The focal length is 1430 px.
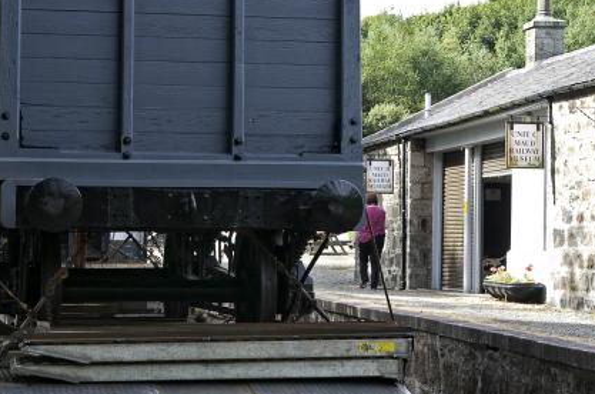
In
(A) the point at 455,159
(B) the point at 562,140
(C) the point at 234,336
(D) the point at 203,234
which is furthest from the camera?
(A) the point at 455,159

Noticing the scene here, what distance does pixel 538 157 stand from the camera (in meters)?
20.9

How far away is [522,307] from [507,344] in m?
11.1

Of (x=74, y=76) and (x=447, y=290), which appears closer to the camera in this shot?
(x=74, y=76)

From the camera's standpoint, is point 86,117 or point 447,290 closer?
point 86,117

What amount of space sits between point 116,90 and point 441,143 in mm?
19218

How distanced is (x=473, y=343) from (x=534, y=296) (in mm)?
11555

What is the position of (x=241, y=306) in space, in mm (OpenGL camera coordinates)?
(-322, -631, -8277)

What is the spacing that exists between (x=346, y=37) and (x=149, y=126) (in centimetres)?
116

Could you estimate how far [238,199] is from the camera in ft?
24.5

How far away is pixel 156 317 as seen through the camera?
990 centimetres

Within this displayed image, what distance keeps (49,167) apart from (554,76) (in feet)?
56.0

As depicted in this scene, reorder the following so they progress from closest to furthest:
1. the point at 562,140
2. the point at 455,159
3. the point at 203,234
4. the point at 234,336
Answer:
the point at 234,336, the point at 203,234, the point at 562,140, the point at 455,159

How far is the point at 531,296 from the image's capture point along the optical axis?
2136 cm

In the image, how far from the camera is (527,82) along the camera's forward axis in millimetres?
25008

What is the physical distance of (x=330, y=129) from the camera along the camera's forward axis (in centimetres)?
769

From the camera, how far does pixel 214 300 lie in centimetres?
837

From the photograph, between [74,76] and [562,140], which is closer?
[74,76]

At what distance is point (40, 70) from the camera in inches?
286

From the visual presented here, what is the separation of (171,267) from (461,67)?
224ft

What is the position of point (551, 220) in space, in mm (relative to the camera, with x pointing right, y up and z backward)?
(3724, -344, -21039)

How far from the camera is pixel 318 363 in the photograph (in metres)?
6.80

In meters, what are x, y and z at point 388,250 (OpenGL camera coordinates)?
(1.81, -1.06, -28.35)
